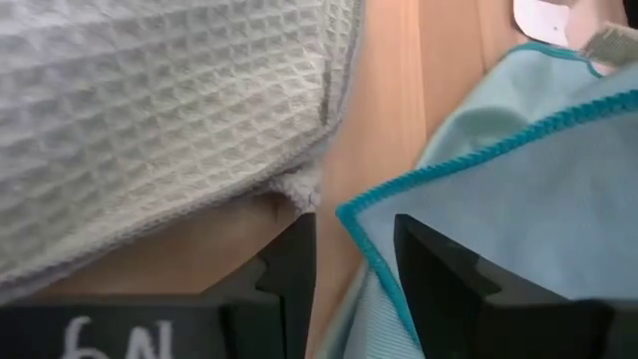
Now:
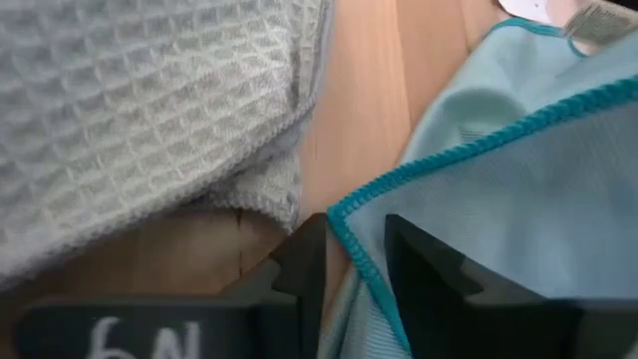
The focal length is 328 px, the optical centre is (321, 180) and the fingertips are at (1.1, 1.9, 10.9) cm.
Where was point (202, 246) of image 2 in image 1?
[244, 233]
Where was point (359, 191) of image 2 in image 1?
[371, 192]
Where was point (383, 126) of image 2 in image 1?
[400, 136]
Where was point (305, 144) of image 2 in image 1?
[331, 151]
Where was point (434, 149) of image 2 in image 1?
[446, 158]
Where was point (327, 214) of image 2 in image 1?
[338, 212]
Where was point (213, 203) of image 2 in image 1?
[257, 197]
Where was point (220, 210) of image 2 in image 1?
[262, 203]
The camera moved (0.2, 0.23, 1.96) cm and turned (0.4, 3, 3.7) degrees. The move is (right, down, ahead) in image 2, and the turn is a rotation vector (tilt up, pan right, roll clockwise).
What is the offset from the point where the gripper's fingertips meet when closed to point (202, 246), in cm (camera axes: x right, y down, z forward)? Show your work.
Same point in image 1: (244, 233)
Lens distortion: small
With the camera's turn undone = (244, 233) rotated by (-0.4, -3, -3.7) degrees = (229, 242)
Shift in x = 229 - 202 = 27 px
Pixels from centre = 229 - 321 = -92 px
Depth = (focal length * move right - pixels from centre * move ahead) / shift = (328 * 0.2 - (-92) * 1.96) / 27 = (65.6 - (-180.32)) / 27 = 245.92 / 27 = 9.1 cm
Right of the camera = (x - centre x) * depth / focal length = (202 - 321) * 9.1 / 328 = -3.3 cm
Down from the camera = (y - centre y) * depth / focal length = (246 - 180) * 9.1 / 328 = 1.8 cm
Offset = (right, down, depth) - fingertips = (-3.3, 1.8, 9.1) - (1.1, 1.9, 10.9) = (-4.4, -0.1, -1.8) cm
Between the fingers? maybe
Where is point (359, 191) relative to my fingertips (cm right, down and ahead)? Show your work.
Same point in image 1: (371, 192)
Lens distortion: small
With the camera's turn undone = (371, 192) rotated by (-0.4, -3, -3.7) degrees = (354, 192)
Shift in x = 354 - 359 = -5 px, too small to triangulate
Estimated depth ≈ 12.2 cm
Right of the camera = (x - centre x) * depth / focal length = (359 - 321) * 12.2 / 328 = 1.4 cm
Down from the camera = (y - centre y) * depth / focal length = (191 - 180) * 12.2 / 328 = 0.4 cm
Offset = (right, down, depth) - fingertips = (1.4, 0.4, 12.2) - (1.1, 1.9, 10.9) = (0.3, -1.5, 1.3) cm
Between the fingers? no
